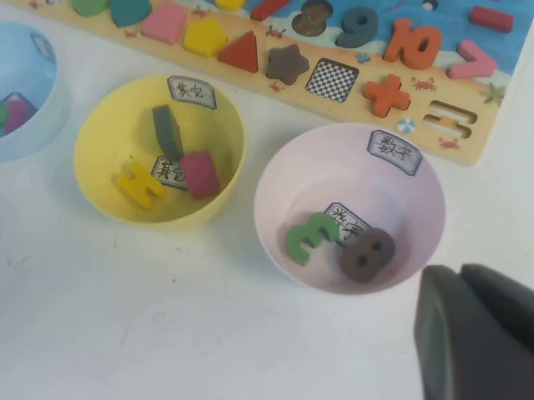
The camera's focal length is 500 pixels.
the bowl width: 12 cm.
